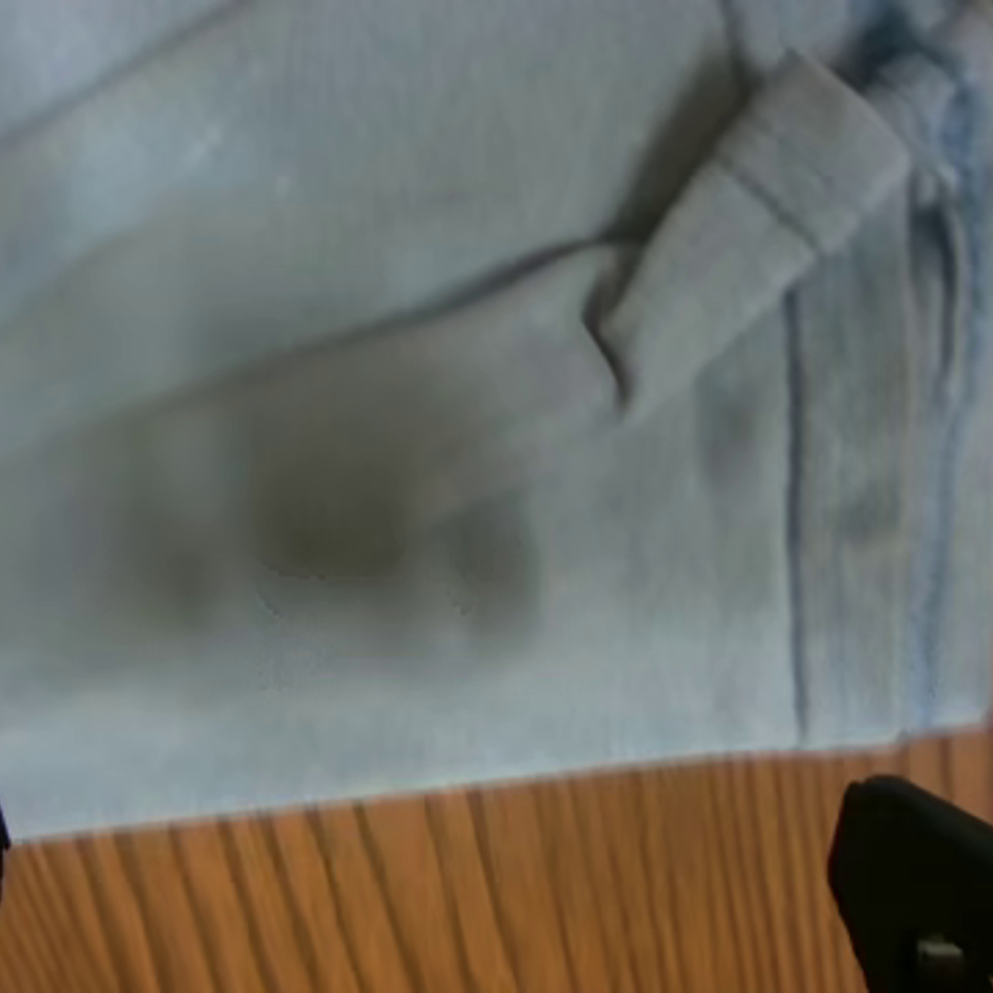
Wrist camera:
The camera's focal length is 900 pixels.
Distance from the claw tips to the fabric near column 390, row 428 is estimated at 7 centimetres.
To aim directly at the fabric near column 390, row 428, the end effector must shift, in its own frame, up.
